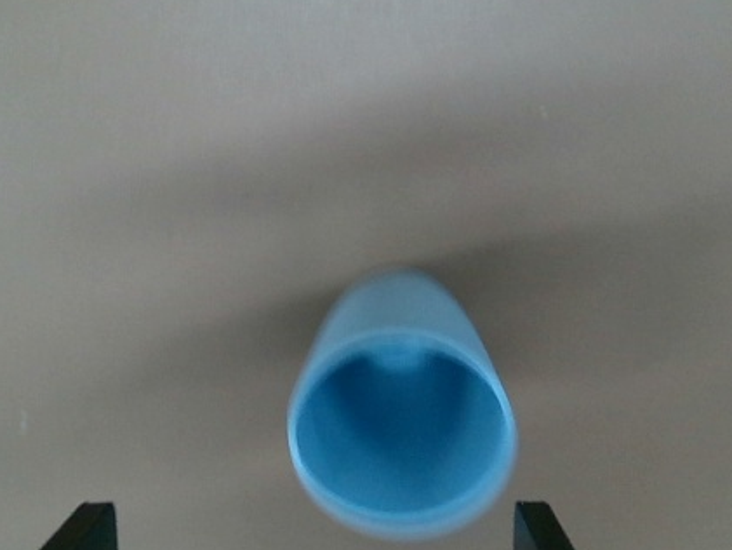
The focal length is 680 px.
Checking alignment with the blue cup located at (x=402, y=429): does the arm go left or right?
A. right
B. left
A
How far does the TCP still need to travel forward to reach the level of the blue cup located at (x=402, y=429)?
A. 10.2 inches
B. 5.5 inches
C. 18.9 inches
B
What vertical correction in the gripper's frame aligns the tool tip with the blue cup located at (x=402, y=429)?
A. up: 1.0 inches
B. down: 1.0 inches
B
